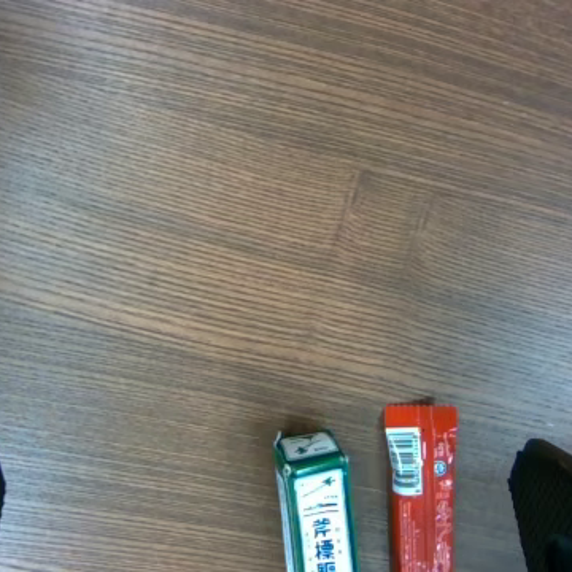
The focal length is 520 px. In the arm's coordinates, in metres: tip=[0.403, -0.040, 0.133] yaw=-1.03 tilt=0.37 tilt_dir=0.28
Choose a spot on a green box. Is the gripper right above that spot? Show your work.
Green box: at (313, 474)
Where the gripper would land: (227, 330)
Error right in the image ≈ 0.037 m
Error up in the image ≈ -0.059 m
Image right, in the arm's axes = (cos(yaw), sin(yaw)) = (cos(-1.03), sin(-1.03)) = (0.515, -0.857)
Image up, in the arm's axes = (-sin(yaw), cos(yaw)) = (0.857, 0.515)
Move = error right × image right + error up × image up = 0.037 × (0.515, -0.857) + (-0.059) × (0.857, 0.515) = (-0.032, -0.062) m
Goal = tip + move = (0.403, -0.040) + (-0.032, -0.062) = (0.371, -0.102) m
Length of the move = √((-0.032)² + (-0.062)²) = 0.070 m
Lined up (within 0.02 m)? 0.070 ≥ 0.02, so no
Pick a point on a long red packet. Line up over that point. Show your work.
Long red packet: at (420, 426)
Where the gripper would land: (227, 330)
Error right in the image ≈ 0.092 m
Error up in the image ≈ -0.047 m
Image right, in the arm's axes = (cos(yaw), sin(yaw)) = (cos(-1.03), sin(-1.03)) = (0.515, -0.857)
Image up, in the arm's axes = (-sin(yaw), cos(yaw)) = (0.857, 0.515)
Move = error right × image right + error up × image up = 0.092 × (0.515, -0.857) + (-0.047) × (0.857, 0.515) = (0.007, -0.103) m
Goal = tip + move = (0.403, -0.040) + (0.007, -0.103) = (0.410, -0.143) m
Length of the move = √(0.007² + (-0.103)²) = 0.103 m
Lined up to begin with (within 0.02 m)? 0.103 ≥ 0.02, so no
